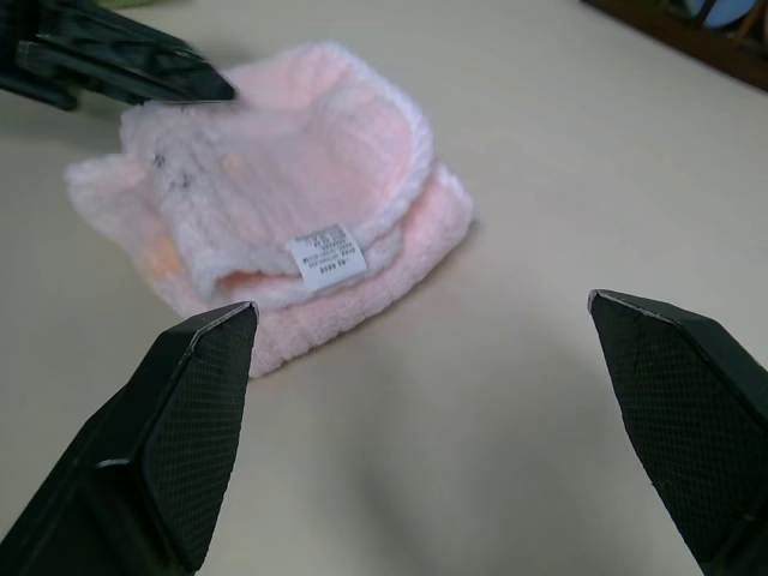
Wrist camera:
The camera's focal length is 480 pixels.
Could you tell me the width of the small white label located at (329, 257)?
Answer: The physical width of the small white label located at (329, 257) comes out to 2.5cm.
